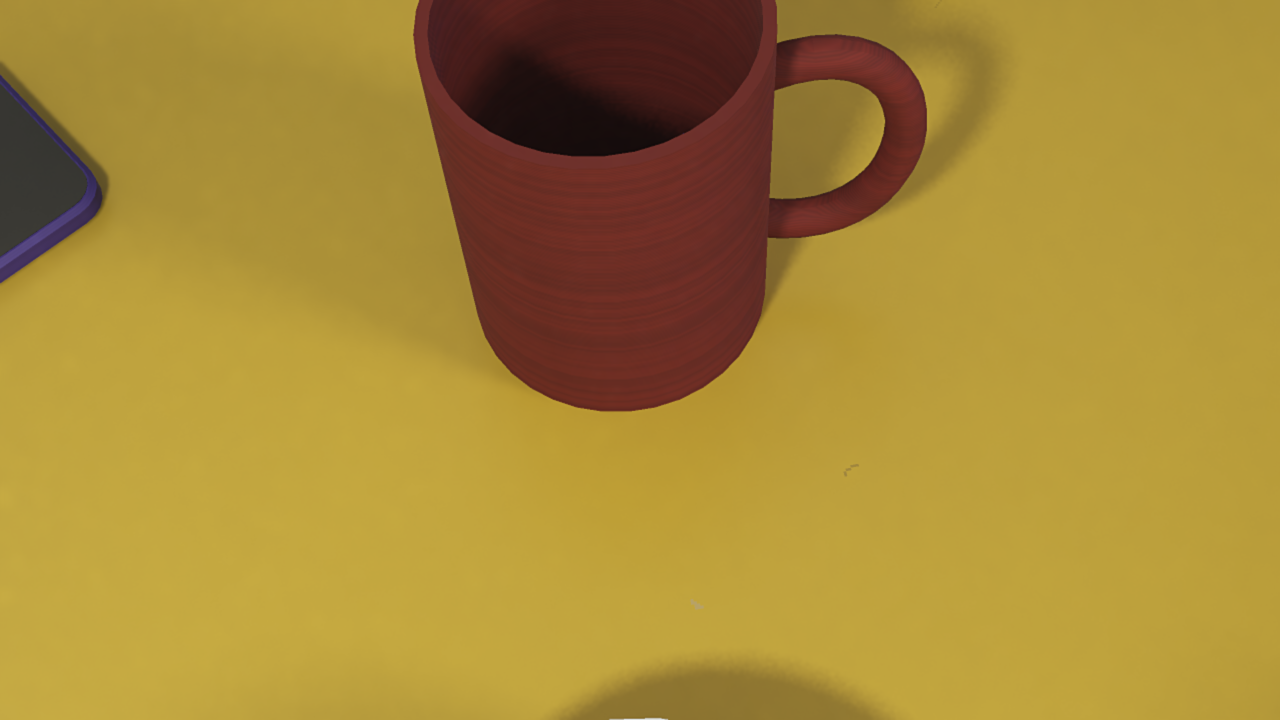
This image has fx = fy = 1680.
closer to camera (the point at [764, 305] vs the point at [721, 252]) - the point at [721, 252]
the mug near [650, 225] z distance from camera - 36 cm
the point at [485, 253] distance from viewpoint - 38 cm
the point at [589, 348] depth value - 40 cm
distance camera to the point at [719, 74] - 41 cm
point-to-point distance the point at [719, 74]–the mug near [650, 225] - 7 cm
